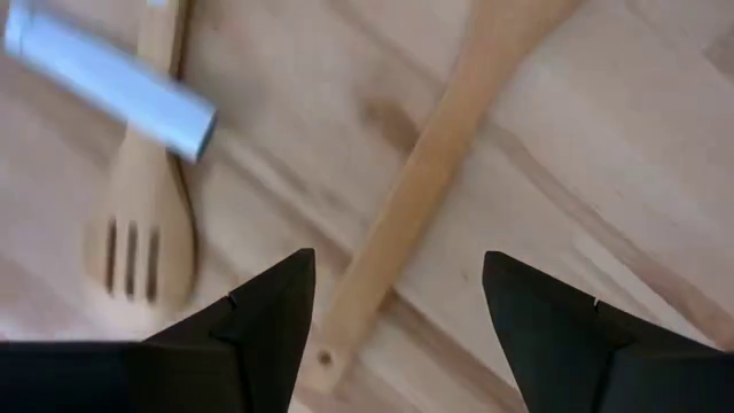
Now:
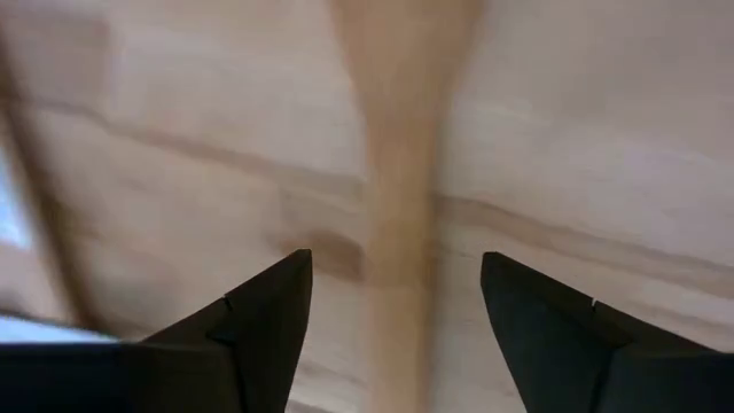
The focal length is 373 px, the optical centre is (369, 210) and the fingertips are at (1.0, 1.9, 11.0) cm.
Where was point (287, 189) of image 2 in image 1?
[386, 60]
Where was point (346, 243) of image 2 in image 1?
[410, 120]
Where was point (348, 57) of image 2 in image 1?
out of view
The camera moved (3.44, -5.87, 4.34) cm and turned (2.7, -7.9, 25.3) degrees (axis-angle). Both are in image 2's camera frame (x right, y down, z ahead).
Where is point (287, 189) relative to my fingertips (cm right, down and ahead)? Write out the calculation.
Same point in image 1: (386, 60)
Lens distortion: small
Without the rotation = (386, 60) rotated by (-2.7, 7.9, -25.3) degrees = (374, 75)
Parallax in y = 75 − 189 = -114 px
Pixels from centre = 75 − 210 = -135 px
Depth = (focal length × move down − pixels from centre × move ahead) ÷ parallax = (373 × (-5.87) − (-135) × 4.34) ÷ (-114) = (-2189.51 − (-585.9)) ÷ (-114) = -1603.61 ÷ (-114) = 14.1 cm
Right of the camera = (x − centre x) × depth ÷ focal length = (287 − 369) × 14.1 ÷ 373 = -3.1 cm
Down from the camera = (y − centre y) × depth ÷ focal length = (189 − 210) × 14.1 ÷ 373 = -0.8 cm
Offset = (right, down, depth) − fingertips = (-3.1, -0.8, 14.1) − (1.0, 1.9, 11.0) = (-4.1, -2.7, 3.1) cm
Would the fingertips close on that exact spot? no
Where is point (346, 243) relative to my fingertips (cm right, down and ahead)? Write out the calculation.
Same point in image 1: (410, 120)
Lens distortion: small
Without the rotation = (410, 120) rotated by (-2.7, 7.9, -25.3) degrees = (421, 116)
Parallax in y = 116 − 243 = -127 px
Pixels from centre = 116 − 210 = -94 px
Depth = (focal length × move down − pixels from centre × move ahead) ÷ parallax = (373 × (-5.87) − (-94) × 4.34) ÷ (-127) = (-2189.51 − (-407.96)) ÷ (-127) = -1781.55 ÷ (-127) = 14.0 cm
Right of the camera = (x − centre x) × depth ÷ focal length = (346 − 369) × 14.0 ÷ 373 = -0.9 cm
Down from the camera = (y − centre y) × depth ÷ focal length = (243 − 210) × 14.0 ÷ 373 = 1.2 cm
Offset = (right, down, depth) − fingertips = (-0.9, 1.2, 14.0) − (1.0, 1.9, 11.0) = (-1.9, -0.7, 3.0) cm
Would the fingertips close on that exact spot? no
